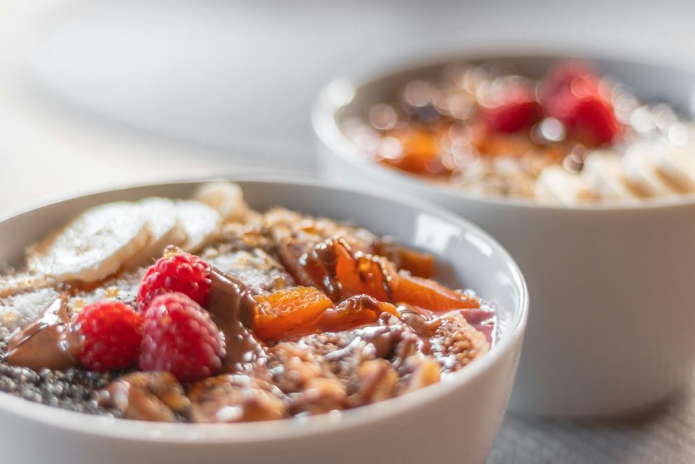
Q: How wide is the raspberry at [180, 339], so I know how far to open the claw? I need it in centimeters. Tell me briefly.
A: Something like 2 cm.
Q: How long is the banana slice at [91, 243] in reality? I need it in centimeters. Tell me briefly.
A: About 3 cm.
